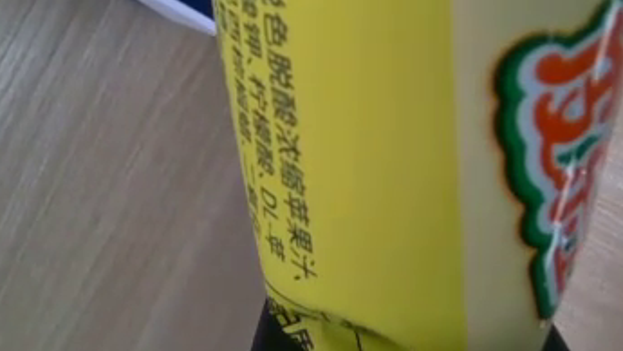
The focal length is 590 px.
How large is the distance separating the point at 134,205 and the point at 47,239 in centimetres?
4.5

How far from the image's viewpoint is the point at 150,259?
333mm

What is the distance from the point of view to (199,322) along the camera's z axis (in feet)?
1.240

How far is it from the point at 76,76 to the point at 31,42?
24mm

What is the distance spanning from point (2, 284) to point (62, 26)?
127 millimetres

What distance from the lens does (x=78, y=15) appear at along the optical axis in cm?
25.4

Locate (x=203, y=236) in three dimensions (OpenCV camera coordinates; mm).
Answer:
(-64, 36, 350)

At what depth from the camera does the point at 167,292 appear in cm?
35.0

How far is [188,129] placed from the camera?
31.3cm

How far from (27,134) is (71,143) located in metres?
0.020

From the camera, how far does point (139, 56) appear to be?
10.98 inches

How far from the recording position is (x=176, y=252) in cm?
34.3

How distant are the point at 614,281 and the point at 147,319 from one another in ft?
0.968

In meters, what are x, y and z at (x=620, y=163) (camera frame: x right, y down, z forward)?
(0.211, -0.008, 0.399)

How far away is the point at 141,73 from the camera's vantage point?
28.3cm

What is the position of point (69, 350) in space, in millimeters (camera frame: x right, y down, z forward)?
(-131, 95, 323)

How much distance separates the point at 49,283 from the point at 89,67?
0.368ft

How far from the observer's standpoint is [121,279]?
0.327m
